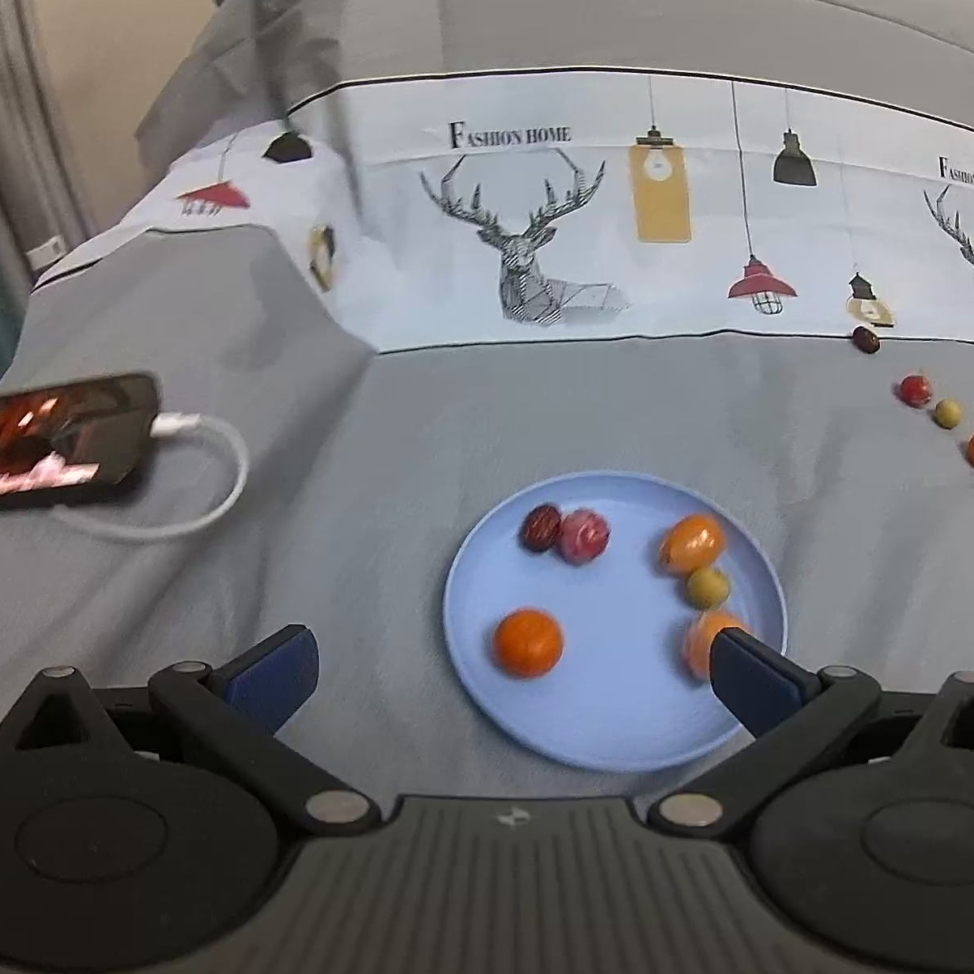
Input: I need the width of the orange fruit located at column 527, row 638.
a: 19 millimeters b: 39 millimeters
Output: b
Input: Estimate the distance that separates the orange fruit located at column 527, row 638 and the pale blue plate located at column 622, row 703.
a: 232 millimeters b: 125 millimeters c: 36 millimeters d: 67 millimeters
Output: d
